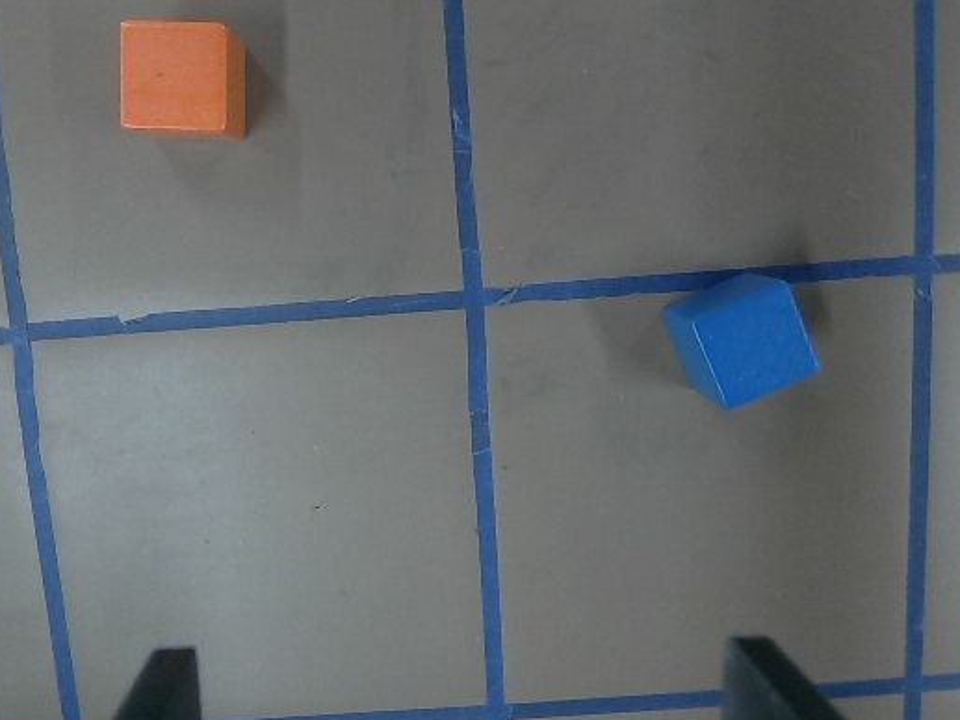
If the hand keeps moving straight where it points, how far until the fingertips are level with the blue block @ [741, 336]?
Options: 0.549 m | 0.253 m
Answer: 0.253 m
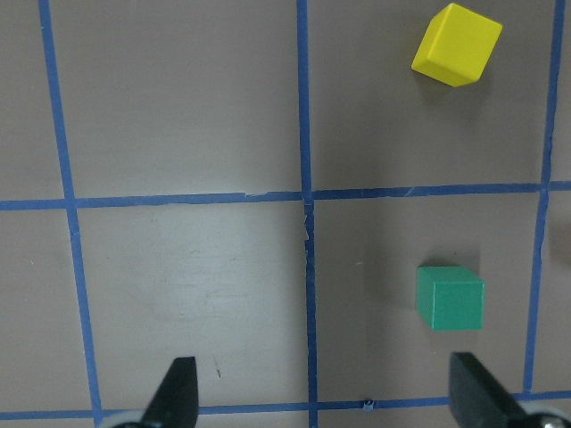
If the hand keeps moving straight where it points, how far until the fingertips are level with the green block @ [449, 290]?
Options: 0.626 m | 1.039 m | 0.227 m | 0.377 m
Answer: 0.227 m
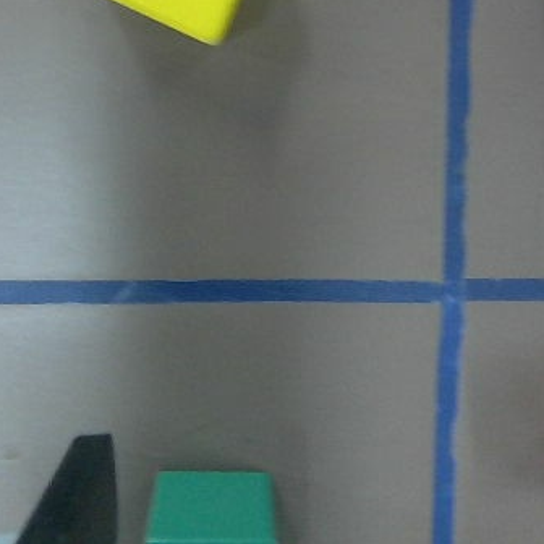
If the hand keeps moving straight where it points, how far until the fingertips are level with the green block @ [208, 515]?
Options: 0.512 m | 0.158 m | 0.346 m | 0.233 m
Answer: 0.158 m
